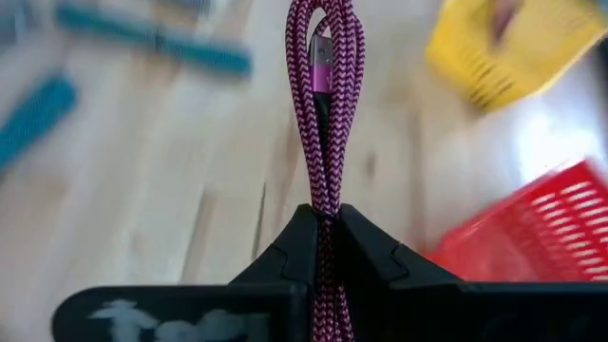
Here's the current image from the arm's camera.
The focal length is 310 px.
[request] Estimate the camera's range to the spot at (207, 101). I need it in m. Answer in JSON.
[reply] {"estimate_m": 0.255}
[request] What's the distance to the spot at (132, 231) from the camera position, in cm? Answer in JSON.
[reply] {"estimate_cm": 20.5}
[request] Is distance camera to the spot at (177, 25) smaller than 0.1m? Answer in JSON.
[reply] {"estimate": false}
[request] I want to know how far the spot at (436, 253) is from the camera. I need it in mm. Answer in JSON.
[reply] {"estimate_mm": 231}
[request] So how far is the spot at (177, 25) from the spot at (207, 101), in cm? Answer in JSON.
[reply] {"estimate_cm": 8.7}
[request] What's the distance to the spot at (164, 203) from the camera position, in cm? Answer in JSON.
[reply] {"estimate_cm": 21.6}
